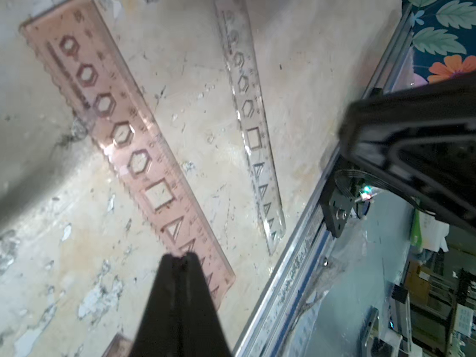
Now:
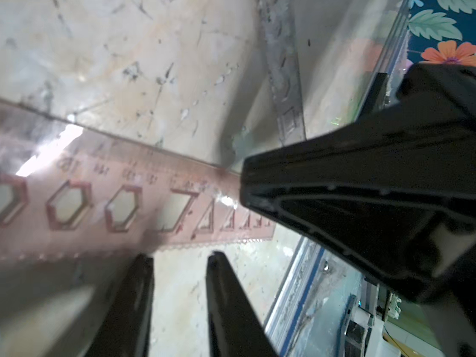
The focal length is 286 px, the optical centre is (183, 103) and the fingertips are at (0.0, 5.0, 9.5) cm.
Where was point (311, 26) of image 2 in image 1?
[281, 52]
